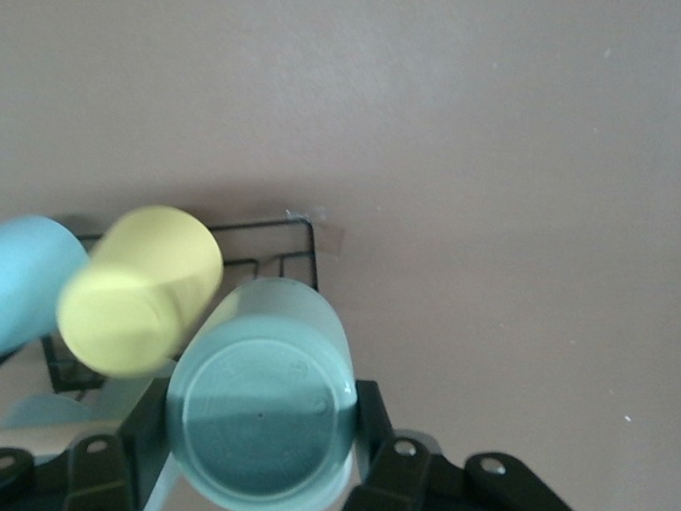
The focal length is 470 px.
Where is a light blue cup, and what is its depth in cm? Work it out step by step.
Pixel: (262, 397)
Edge pixels: (169, 389), (354, 403)
Apparent size = sqrt((354 - 169)^2 + (403 - 389)^2) = 186 px
Physical size ≈ 5.5 cm
Distance from the camera = focal length * physical size / apparent size = 470 * 5.5 / 186 = 13.9 cm
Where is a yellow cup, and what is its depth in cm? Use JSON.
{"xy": [128, 310], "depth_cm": 21.5}
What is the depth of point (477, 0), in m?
0.344
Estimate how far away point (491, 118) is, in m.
0.364
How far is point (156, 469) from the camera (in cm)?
13.4
